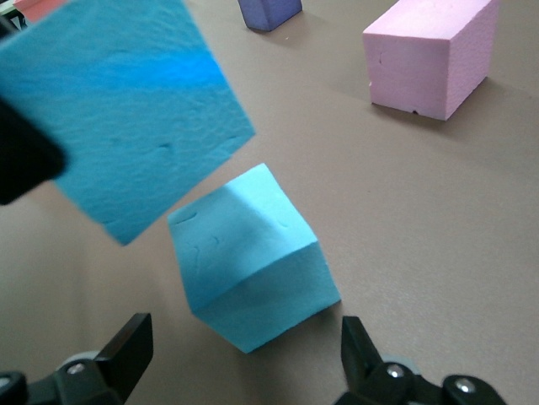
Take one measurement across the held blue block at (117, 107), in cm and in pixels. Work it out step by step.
Actual size ≈ 5.9 cm
Edge pixels: (60, 144), (209, 50)
Size in the image = sqrt((209 - 60)^2 + (144 - 50)^2) = 176 px
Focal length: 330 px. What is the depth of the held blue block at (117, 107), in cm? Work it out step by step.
Distance = focal length * actual size / size in the image = 330 * 5.9 / 176 = 11.1 cm
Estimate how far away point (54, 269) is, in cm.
26.9
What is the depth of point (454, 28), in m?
0.203
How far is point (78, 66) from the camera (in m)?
0.097
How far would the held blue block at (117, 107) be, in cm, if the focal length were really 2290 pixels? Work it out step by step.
Distance = focal length * actual size / size in the image = 2290 * 5.9 / 176 = 76.8 cm
